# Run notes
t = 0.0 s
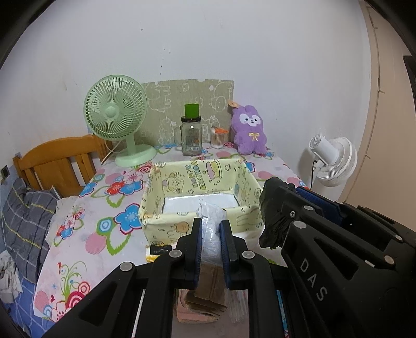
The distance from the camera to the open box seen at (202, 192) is 368 mm.
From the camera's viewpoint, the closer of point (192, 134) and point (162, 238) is point (162, 238).
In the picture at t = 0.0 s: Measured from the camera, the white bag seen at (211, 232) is 110 mm away.
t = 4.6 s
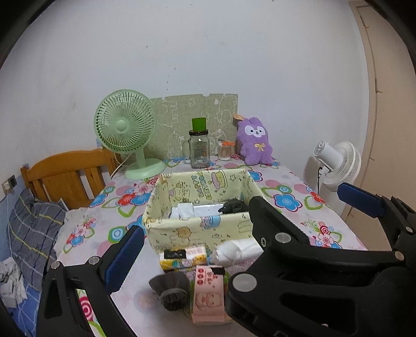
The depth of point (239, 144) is 707 mm.
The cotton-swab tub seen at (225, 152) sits 656 mm from the camera.
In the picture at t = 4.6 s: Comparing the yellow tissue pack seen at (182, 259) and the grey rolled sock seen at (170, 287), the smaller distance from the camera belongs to the grey rolled sock.
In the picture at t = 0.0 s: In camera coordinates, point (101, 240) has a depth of 264 mm.
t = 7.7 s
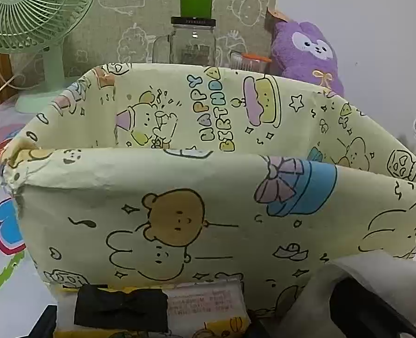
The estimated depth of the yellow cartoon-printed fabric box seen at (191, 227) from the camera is 92 mm.
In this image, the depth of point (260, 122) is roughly 236 mm.
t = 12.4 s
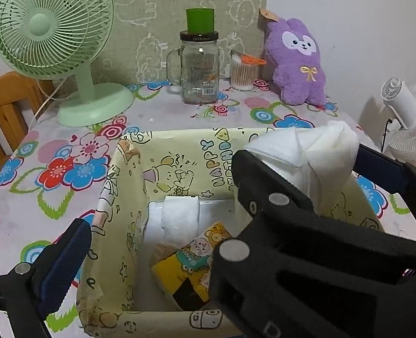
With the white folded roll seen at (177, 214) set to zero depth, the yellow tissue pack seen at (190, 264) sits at -56 mm.
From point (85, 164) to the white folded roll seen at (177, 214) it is 179 mm.
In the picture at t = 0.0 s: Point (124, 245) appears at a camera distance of 264 mm.
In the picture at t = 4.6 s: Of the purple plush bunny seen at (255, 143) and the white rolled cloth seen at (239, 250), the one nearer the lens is the white rolled cloth.
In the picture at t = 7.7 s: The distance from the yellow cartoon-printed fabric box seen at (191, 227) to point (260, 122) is 163 mm.
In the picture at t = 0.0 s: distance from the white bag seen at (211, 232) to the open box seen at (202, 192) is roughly 258 mm
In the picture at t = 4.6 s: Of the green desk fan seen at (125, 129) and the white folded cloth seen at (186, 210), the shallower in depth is the white folded cloth.
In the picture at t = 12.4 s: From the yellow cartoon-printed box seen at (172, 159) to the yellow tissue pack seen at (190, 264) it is 94 mm.
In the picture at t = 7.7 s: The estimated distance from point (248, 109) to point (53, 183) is 182 mm.
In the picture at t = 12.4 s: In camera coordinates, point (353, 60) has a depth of 556 mm.
